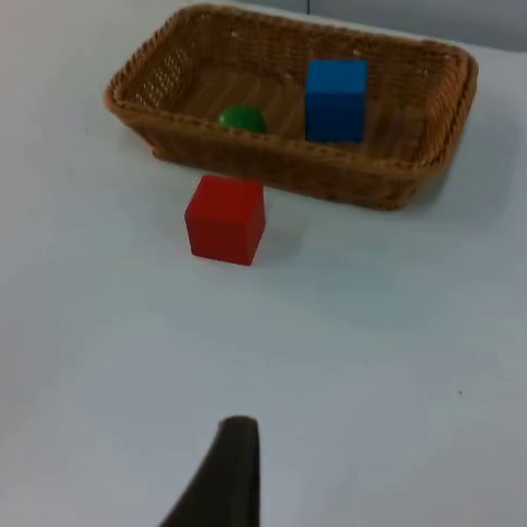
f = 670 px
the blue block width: 0.049 meters.
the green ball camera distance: 0.564 meters.
